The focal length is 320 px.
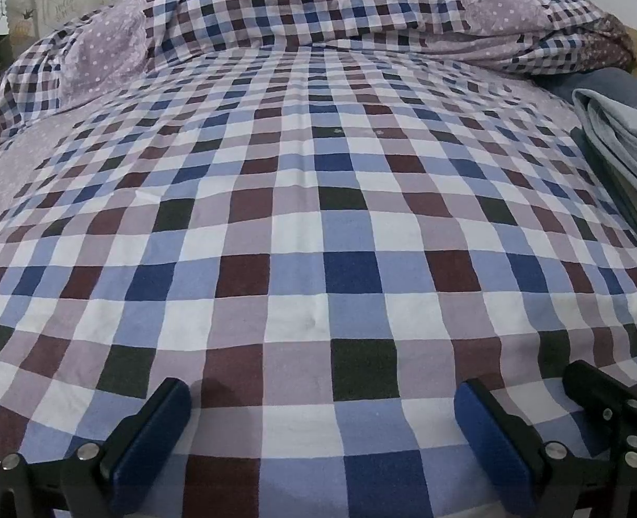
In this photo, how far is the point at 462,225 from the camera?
0.167 m

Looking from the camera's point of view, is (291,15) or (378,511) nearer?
(378,511)

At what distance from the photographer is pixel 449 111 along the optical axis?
0.992ft

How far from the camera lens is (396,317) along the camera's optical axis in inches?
4.94

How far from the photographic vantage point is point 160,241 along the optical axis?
159 millimetres

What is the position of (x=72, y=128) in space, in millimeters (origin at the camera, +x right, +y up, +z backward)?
(-357, 203, -340)

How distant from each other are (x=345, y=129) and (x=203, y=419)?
229 millimetres

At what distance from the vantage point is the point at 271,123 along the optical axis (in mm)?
261

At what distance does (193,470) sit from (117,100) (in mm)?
534

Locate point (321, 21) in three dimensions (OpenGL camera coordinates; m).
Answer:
(0.005, 0.477, -0.515)

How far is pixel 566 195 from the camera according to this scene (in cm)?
21.8

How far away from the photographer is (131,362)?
0.109m

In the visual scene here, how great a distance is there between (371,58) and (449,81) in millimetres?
138

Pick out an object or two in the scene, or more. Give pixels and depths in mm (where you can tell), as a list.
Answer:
- bunched checked duvet (326, 7)
- checked bed sheet (304, 221): 165 mm

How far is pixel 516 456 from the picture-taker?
0.057 metres

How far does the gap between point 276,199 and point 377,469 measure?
144 mm

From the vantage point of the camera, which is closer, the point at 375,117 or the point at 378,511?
the point at 378,511

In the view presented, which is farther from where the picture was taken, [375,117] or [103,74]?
[103,74]
